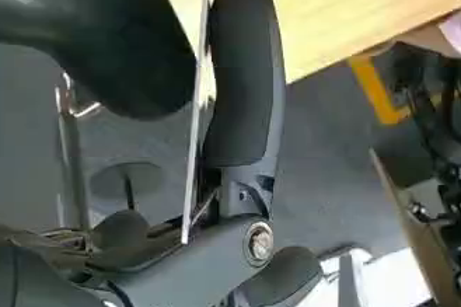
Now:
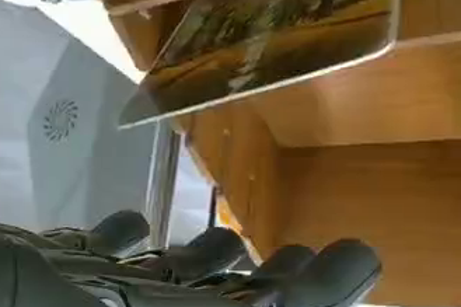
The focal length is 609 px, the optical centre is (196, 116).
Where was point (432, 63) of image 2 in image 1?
out of view
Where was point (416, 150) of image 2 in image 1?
out of view
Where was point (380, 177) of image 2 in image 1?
out of view
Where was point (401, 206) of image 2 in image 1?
out of view
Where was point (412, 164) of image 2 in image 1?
out of view
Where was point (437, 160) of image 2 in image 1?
out of view
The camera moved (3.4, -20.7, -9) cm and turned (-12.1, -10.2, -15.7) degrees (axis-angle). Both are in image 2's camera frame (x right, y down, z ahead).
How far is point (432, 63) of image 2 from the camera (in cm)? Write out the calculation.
In image 1: out of view, so can't triangulate
Estimated depth ≈ 19.7 cm
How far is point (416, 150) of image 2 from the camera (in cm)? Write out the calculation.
In image 1: out of view, so can't triangulate
Estimated depth ≈ 22.5 cm
